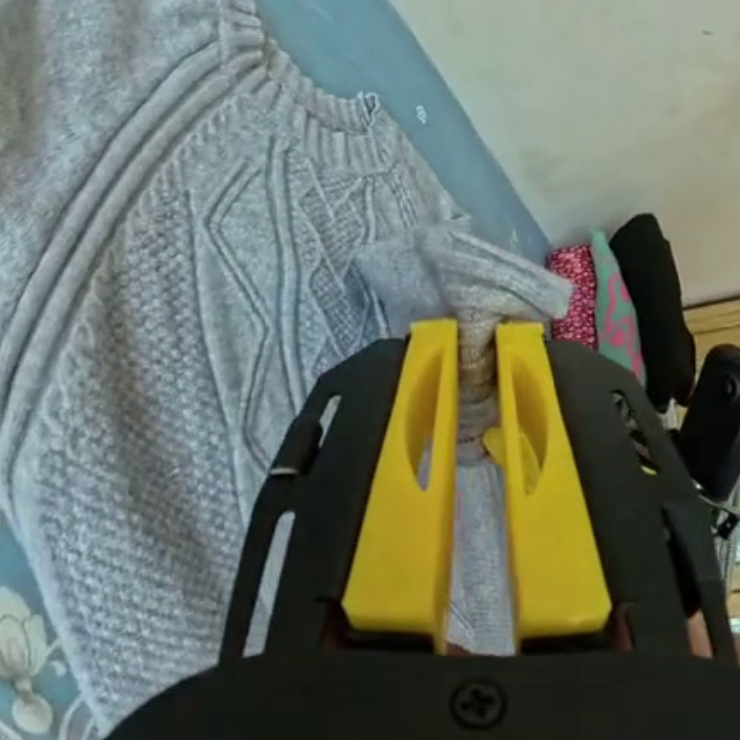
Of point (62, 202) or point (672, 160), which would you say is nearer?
point (62, 202)

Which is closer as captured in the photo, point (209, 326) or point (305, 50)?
point (209, 326)

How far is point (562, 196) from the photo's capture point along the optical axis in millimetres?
992

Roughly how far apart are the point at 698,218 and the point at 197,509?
1.365m

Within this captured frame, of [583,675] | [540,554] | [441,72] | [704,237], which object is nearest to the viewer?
[583,675]

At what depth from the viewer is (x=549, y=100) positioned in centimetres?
71.5

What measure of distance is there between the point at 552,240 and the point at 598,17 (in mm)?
680

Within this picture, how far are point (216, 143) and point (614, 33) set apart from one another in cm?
65.3

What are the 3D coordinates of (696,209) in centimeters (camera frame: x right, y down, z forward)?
(84.5, -42.4, 102.0)

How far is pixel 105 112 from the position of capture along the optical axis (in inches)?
8.40

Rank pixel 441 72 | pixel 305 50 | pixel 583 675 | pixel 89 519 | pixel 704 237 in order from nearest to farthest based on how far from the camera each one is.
pixel 583 675 → pixel 89 519 → pixel 305 50 → pixel 441 72 → pixel 704 237

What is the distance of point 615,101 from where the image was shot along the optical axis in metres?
0.701

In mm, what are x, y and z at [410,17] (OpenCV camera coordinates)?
(34, -495, 570)

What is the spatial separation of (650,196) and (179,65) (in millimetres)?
1097

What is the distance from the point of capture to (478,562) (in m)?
0.494

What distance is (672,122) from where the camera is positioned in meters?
0.728

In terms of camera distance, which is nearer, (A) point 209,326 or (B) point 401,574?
(B) point 401,574

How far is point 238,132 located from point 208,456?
206mm

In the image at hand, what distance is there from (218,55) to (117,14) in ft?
0.259

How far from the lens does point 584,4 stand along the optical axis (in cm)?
51.6

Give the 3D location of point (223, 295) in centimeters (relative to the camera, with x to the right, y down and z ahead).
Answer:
(-8.7, -4.3, 28.0)

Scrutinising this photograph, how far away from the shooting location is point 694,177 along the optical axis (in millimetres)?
883

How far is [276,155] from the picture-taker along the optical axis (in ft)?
1.069
